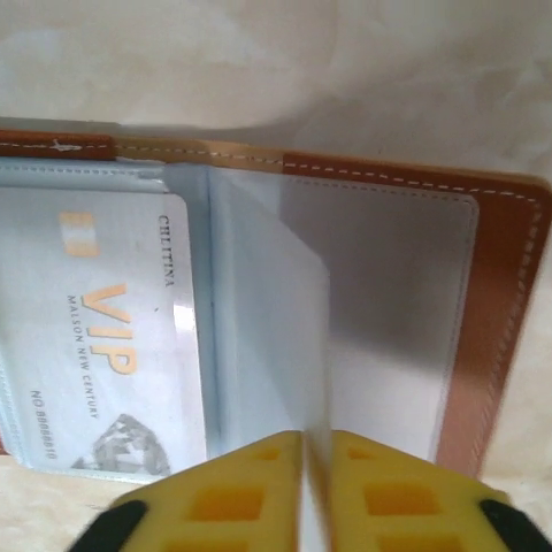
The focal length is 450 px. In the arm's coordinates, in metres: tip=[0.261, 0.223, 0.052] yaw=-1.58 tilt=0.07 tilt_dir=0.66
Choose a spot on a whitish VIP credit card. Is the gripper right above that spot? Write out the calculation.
Whitish VIP credit card: at (83, 273)
Going straight down, the gripper lands at: (319, 350)
Gap right in the image: about -0.058 m
Gap up in the image: about 0.027 m
Image right, in the arm's axes = (cos(yaw), sin(yaw)) = (cos(-1.58), sin(-1.58)) = (-0.009, -1.000)
Image up, in the arm's axes = (-sin(yaw), cos(yaw)) = (1.000, -0.009)
Move = gap right * image right + gap up * image up = -0.058 * (-0.009, -1.000) + 0.027 * (1.000, -0.009) = (0.028, 0.058) m
Target = tip + move = (0.261, 0.223) + (0.028, 0.058) = (0.289, 0.281) m
Length of the move = sqrt(0.028^2 + 0.058^2) = 0.064 m
Lined up (within 0.02 m)? 0.064 >= 0.02, so no
